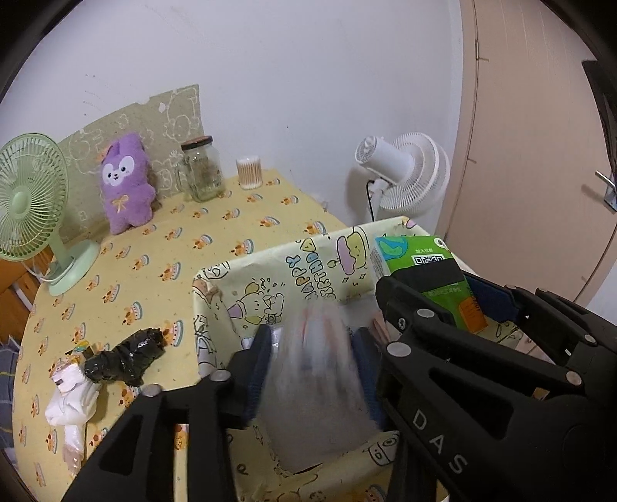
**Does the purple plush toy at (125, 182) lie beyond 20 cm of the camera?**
yes

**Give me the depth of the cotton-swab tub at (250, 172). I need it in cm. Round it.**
about 49 cm

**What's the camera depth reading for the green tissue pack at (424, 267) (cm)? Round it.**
about 12 cm

